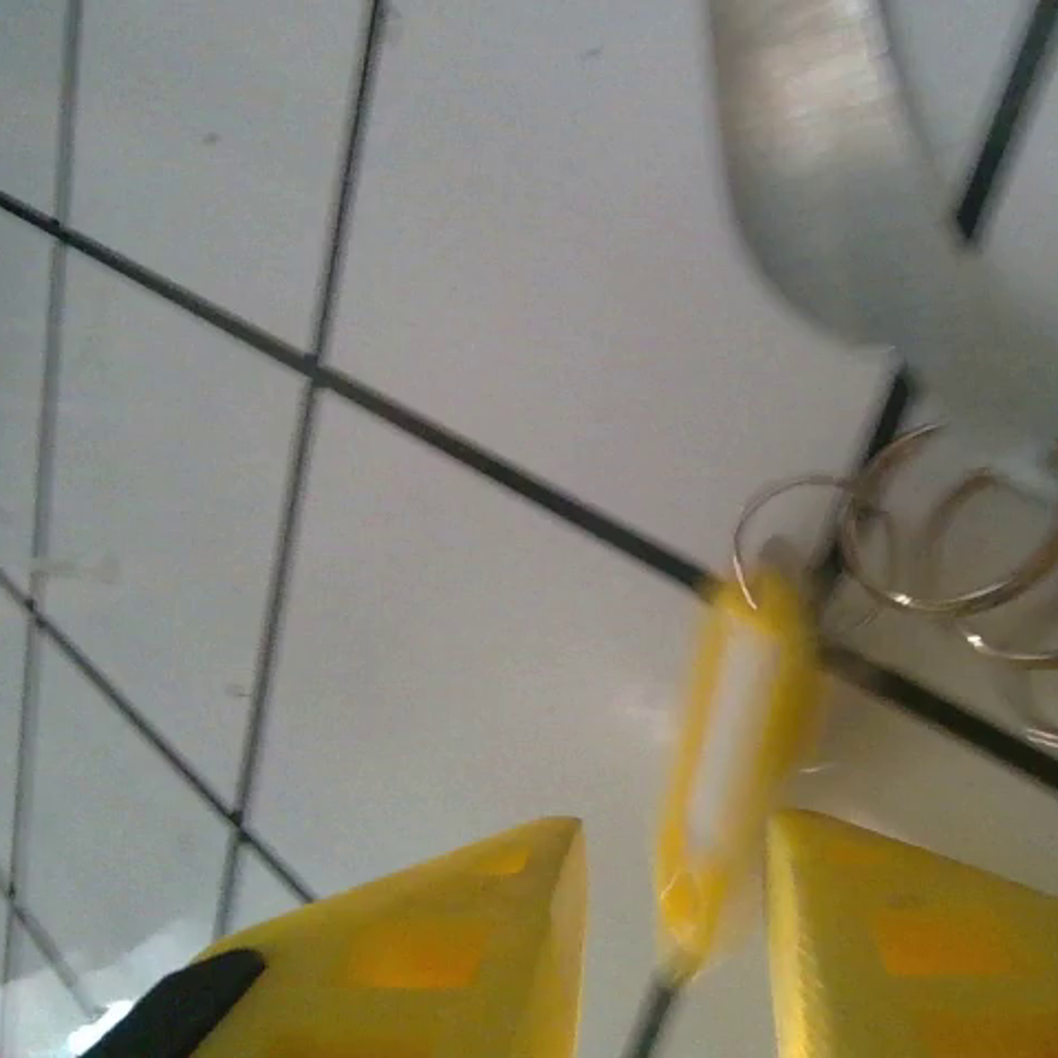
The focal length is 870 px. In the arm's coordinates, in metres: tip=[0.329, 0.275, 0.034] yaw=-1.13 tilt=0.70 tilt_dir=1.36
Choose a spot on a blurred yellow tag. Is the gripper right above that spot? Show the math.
Blurred yellow tag: at (728, 739)
Going straight down, the gripper lands at: (763, 802)
Offset right in the image ~ -0.006 m
Offset up in the image ~ 0.007 m
Image right, in the arm's axes = (cos(yaw), sin(yaw)) = (cos(-1.13), sin(-1.13)) = (0.427, -0.904)
Image up, in the arm's axes = (-sin(yaw), cos(yaw)) = (0.904, 0.427)
Move = offset right * image right + offset up * image up = -0.006 * (0.427, -0.904) + 0.007 * (0.904, 0.427) = (0.004, 0.008) m
New position = tip + move = (0.329, 0.275) + (0.004, 0.008) = (0.333, 0.283) m
Distance to move = sqrt(0.004**2 + 0.008**2) = 0.009 m
Lined up (within 0.02 m)? 0.009 < 0.02, so yes
